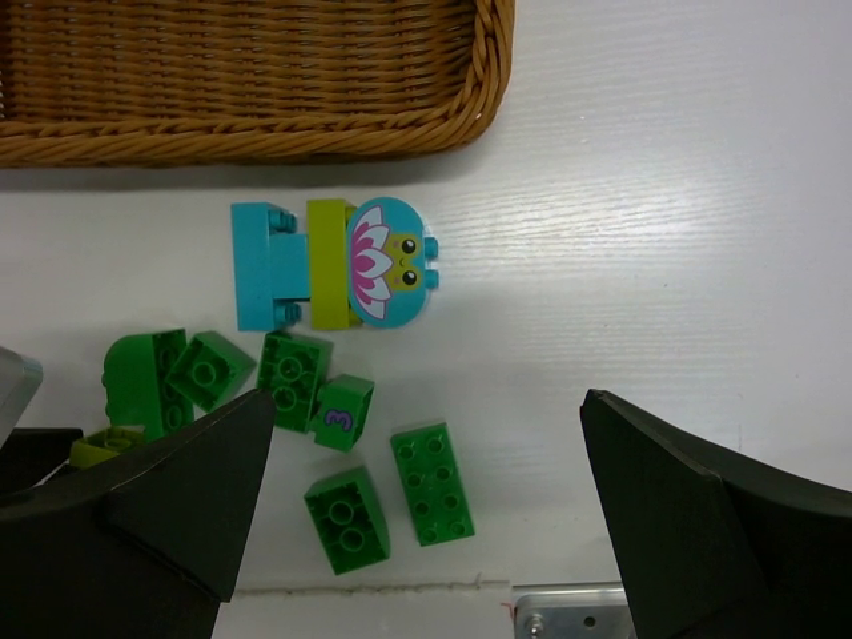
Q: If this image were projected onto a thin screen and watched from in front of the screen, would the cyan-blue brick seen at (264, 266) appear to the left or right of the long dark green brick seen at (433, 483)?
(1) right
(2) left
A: (2)
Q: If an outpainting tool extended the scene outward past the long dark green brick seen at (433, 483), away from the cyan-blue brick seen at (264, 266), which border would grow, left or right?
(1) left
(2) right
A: (2)
